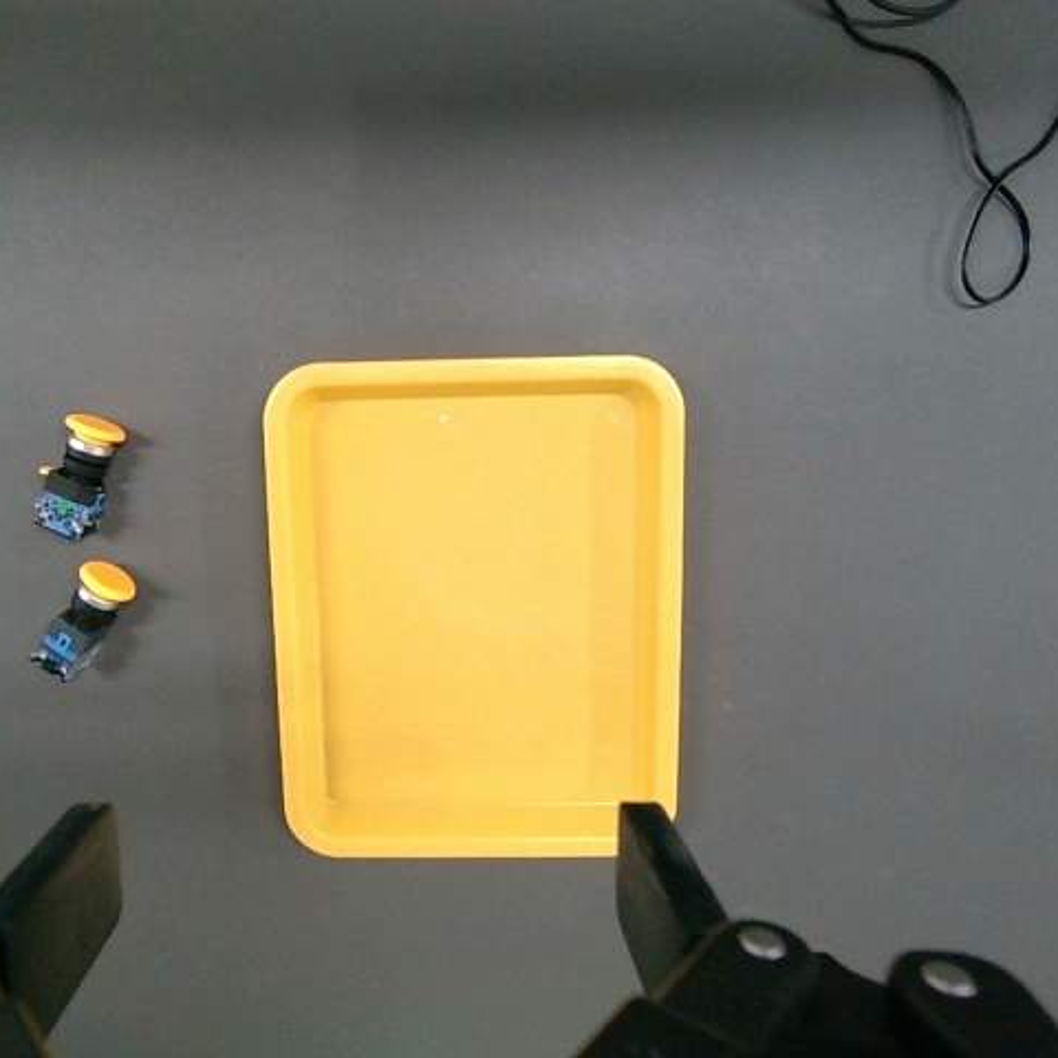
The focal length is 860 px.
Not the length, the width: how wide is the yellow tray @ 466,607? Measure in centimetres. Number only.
26.8

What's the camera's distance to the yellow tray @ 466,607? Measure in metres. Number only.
0.583

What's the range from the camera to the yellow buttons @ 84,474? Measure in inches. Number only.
22.1

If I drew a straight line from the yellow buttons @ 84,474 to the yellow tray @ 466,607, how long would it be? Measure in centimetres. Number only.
26.9

